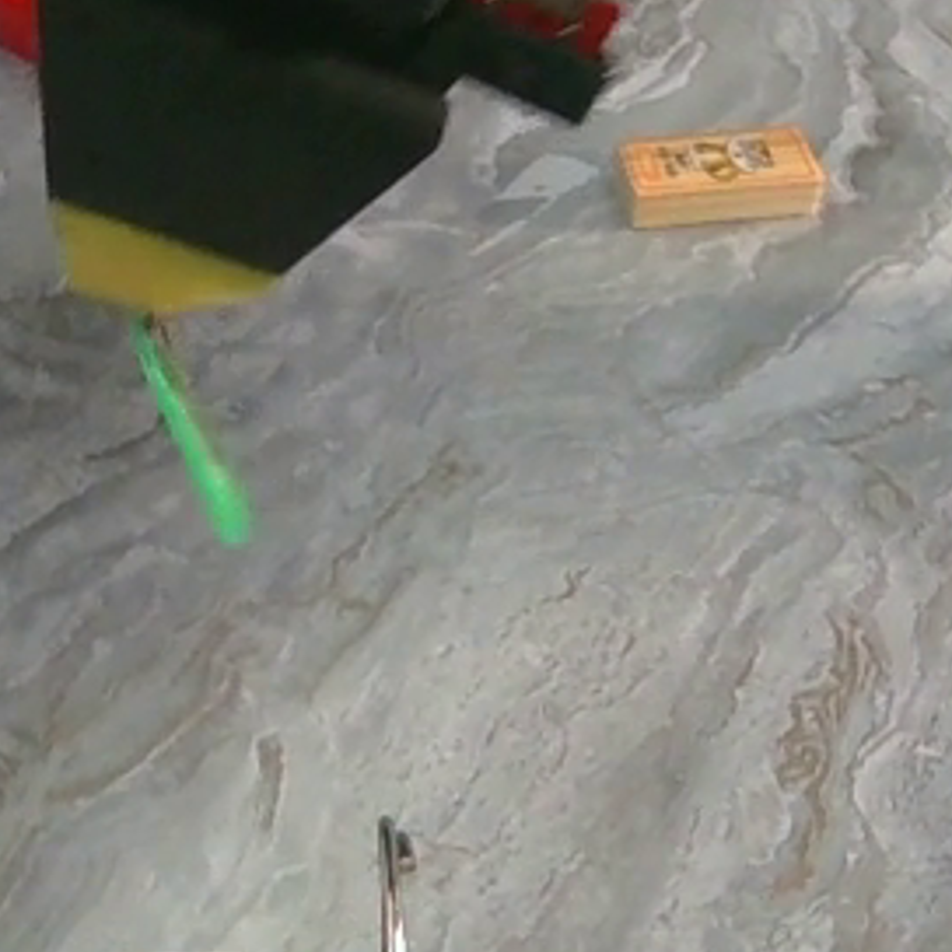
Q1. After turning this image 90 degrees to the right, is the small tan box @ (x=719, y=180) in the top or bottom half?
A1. Bottom.

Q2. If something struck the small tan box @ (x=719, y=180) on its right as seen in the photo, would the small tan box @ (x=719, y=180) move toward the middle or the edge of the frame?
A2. The middle.

